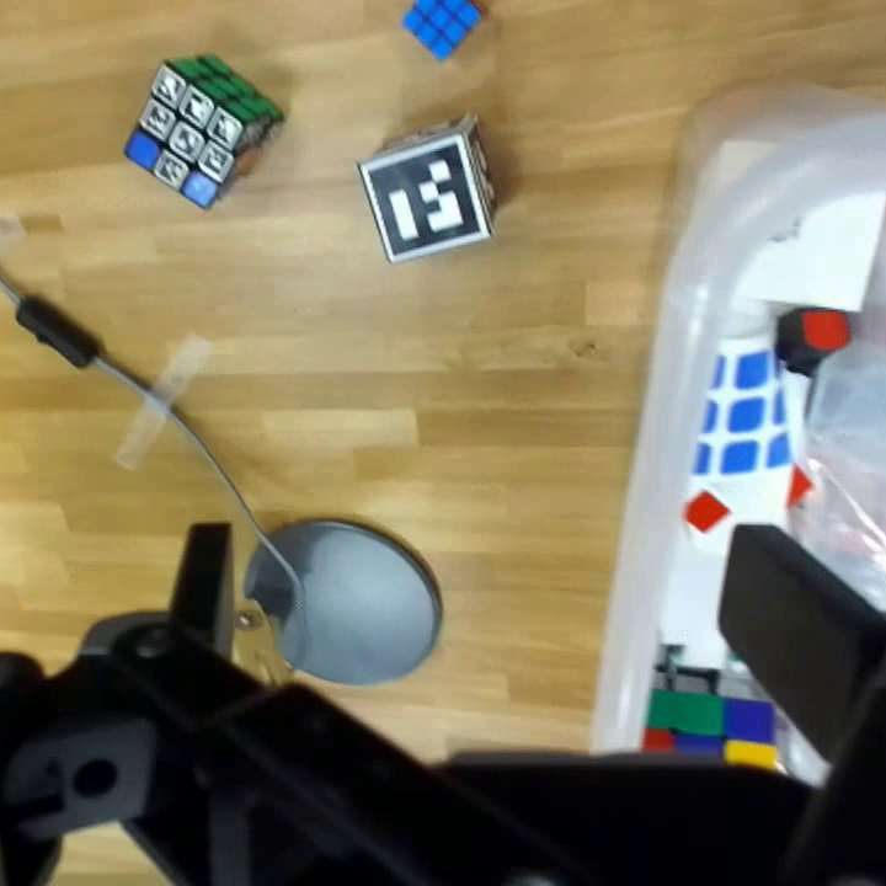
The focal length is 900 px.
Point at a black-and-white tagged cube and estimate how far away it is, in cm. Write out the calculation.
Location: (426, 174)
Edges: (414, 134), (450, 248)
Size in pixels = sqrt((450 - 414)**2 + (248 - 134)**2) = 120 px
Real size ~ 6.0 cm
Depth = focal length * real size / size in pixels = 900 * 6.0 / 120 = 45.0 cm
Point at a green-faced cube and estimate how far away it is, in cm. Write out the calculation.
Location: (207, 127)
Edges: (156, 177), (238, 75)
Size in pixels = sqrt((238 - 156)**2 + (177 - 75)**2) = 131 px
Real size ~ 7.2 cm
Depth = focal length * real size / size in pixels = 900 * 7.2 / 131 = 49.5 cm
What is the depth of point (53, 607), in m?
0.76
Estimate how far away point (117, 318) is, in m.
0.61
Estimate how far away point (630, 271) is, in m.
0.51
